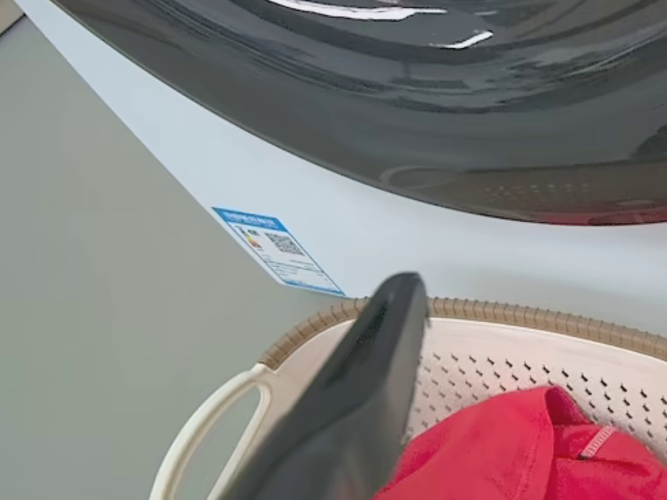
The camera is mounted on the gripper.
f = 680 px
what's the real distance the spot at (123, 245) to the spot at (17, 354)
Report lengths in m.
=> 0.155 meters
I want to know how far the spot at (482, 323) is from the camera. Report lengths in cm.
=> 40.1 centimeters
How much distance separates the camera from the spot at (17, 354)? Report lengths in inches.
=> 33.3 inches
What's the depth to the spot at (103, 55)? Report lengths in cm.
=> 47.0 centimeters
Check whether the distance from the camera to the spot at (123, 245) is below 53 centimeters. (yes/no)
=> No
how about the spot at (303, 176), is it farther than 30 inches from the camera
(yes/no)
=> No
